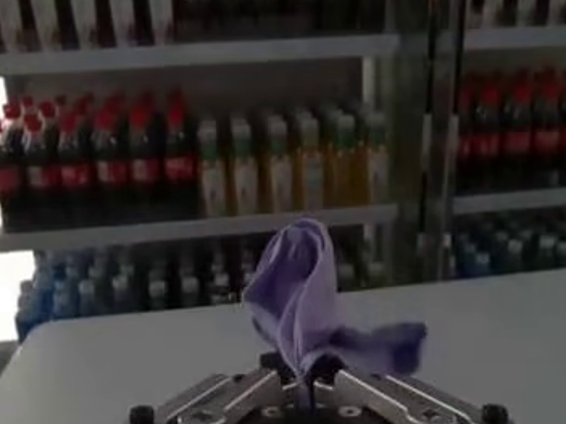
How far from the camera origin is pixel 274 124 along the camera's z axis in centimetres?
114.7

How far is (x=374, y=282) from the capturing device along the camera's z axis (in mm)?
1258

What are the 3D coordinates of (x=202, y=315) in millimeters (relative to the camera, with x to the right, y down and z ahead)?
(-95, 121, 620)

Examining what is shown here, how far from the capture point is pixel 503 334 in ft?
1.87

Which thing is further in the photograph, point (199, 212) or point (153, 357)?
point (199, 212)

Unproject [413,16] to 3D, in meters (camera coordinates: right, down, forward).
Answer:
(0.255, -0.380, 1.059)

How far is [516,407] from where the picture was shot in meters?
0.46

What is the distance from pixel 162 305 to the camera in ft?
3.88

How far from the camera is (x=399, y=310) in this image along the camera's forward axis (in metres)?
0.62

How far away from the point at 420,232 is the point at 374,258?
184 mm

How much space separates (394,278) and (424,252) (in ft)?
0.52

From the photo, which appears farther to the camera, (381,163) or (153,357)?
(381,163)

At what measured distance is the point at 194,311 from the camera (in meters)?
0.63

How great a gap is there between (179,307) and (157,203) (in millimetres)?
248

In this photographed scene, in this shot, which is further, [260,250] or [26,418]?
[260,250]

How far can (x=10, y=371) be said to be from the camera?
0.53 metres

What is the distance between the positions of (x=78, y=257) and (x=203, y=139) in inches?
19.52
